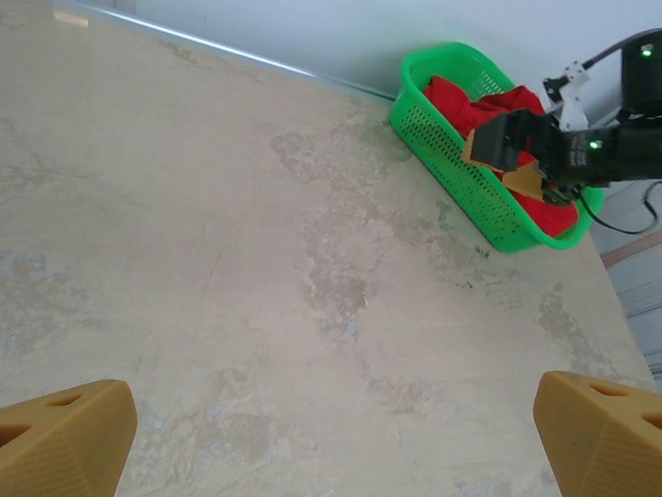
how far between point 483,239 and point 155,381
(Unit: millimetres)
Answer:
Roughly 512 mm
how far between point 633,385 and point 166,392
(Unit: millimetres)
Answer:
Roughly 701 mm
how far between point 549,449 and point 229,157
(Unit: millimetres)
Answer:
Roughly 477 mm
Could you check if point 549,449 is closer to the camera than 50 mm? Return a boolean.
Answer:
False
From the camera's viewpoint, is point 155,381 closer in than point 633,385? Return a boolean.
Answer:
True
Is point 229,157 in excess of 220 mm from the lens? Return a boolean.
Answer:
True
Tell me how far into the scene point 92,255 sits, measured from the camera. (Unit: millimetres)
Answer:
Roughly 385 mm
